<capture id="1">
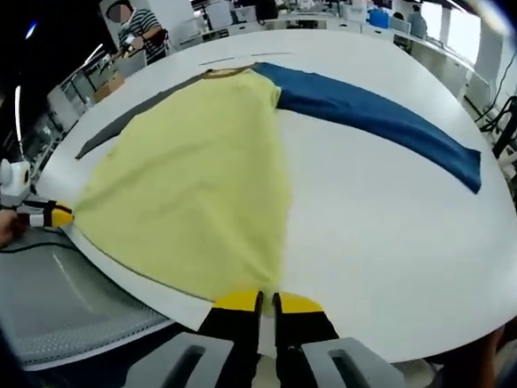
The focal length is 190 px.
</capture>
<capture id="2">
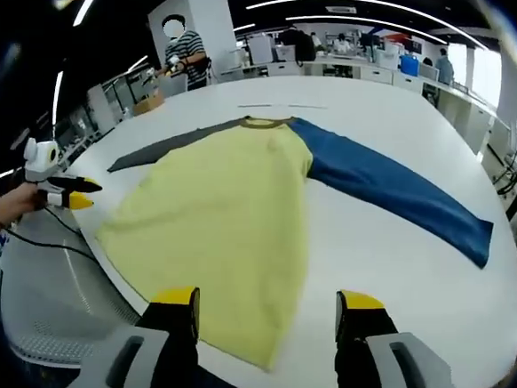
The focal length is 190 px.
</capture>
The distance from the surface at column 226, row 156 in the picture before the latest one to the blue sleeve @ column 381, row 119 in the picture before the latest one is 7.2in.
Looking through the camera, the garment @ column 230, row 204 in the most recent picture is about 9.1in away.
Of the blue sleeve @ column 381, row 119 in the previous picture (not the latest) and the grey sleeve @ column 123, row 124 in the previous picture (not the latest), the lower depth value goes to the blue sleeve.
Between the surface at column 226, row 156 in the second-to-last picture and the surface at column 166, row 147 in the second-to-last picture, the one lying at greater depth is the surface at column 166, row 147 in the second-to-last picture.
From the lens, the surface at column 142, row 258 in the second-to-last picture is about 5.8in away.
